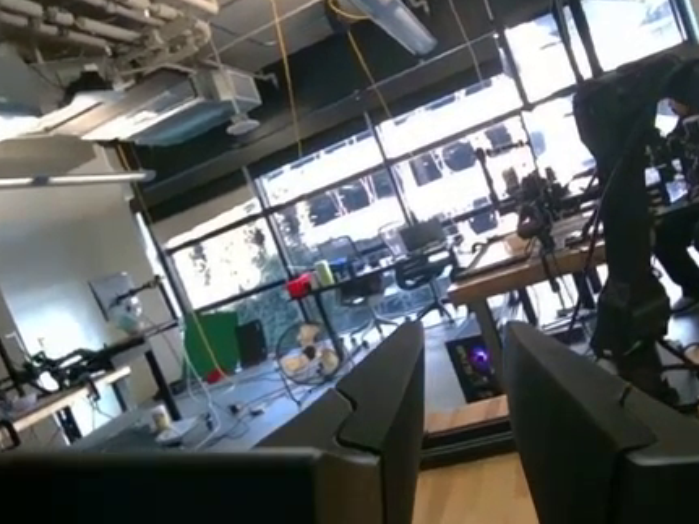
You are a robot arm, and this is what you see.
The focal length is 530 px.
**Question:** Determine whether the point at (480, 163) is located at a distance greater than 8 meters from the camera.
A: No B: Yes
**Answer:** A

**Question:** Determine whether the point at (261, 427) is located at a distance greater than 2.1 meters from the camera.
A: No B: Yes
**Answer:** B

**Question:** Determine whether the point at (263, 164) is located at a distance greater than 3 meters from the camera.
A: No B: Yes
**Answer:** B

**Question:** Determine whether the point at (265, 338) is located at a distance greater than 2.6 meters from the camera.
A: No B: Yes
**Answer:** B

**Question:** Determine whether the point at (68, 18) is located at a distance greater than 5.7 meters from the camera.
A: Yes B: No
**Answer:** B

**Question:** Determine whether the point at (36, 273) is located at a distance greater than 2.4 meters from the camera.
A: No B: Yes
**Answer:** B

